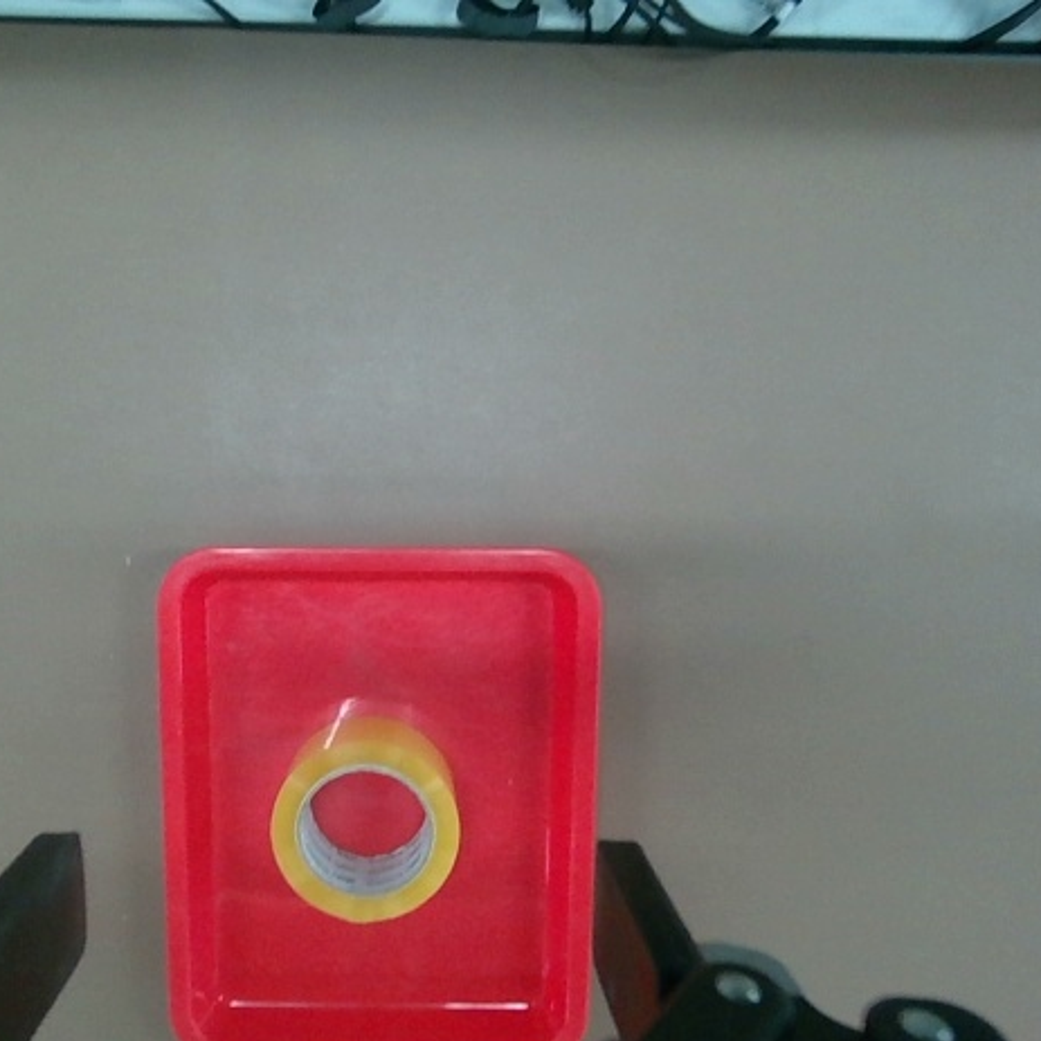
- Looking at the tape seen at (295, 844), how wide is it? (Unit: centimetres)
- about 11.1 centimetres
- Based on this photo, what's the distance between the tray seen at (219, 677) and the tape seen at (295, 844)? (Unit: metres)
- about 0.114 metres
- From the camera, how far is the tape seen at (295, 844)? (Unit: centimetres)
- about 51.3 centimetres
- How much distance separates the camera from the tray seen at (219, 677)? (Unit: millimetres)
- about 553 millimetres
